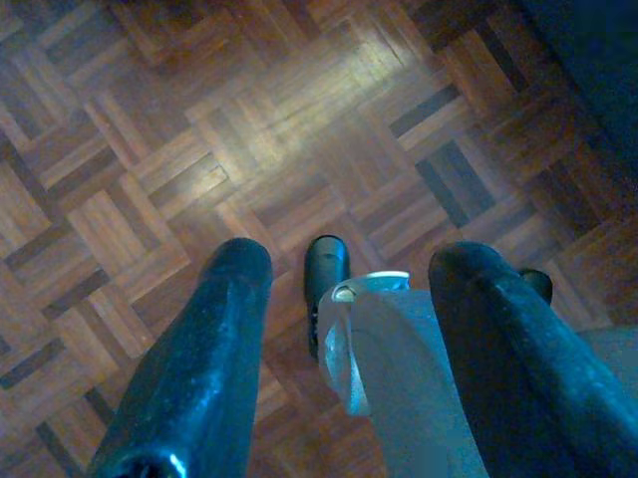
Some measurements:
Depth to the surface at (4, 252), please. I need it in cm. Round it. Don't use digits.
Sixty-six centimetres.
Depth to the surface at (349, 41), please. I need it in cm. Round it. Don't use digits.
Sixty-four centimetres.
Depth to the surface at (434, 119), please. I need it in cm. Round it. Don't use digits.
Sixty-five centimetres.
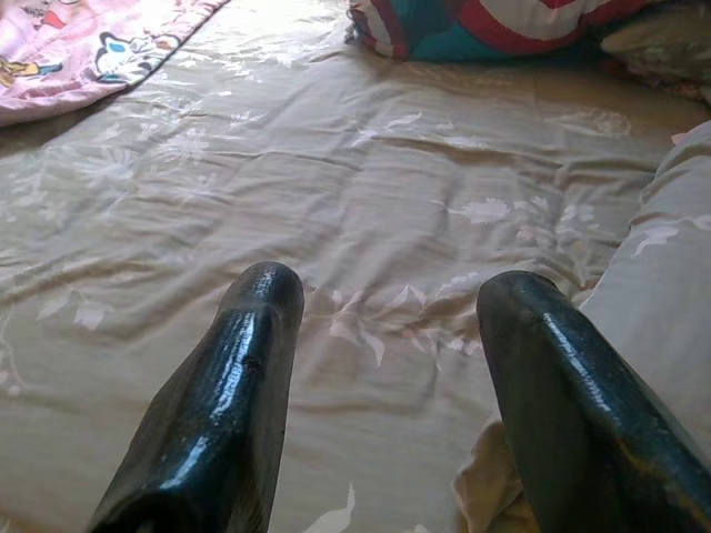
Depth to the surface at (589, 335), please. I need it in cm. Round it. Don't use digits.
Seven centimetres.
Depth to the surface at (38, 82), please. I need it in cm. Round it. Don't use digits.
Seventy centimetres.
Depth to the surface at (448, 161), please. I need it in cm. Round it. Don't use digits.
Sixty-five centimetres.
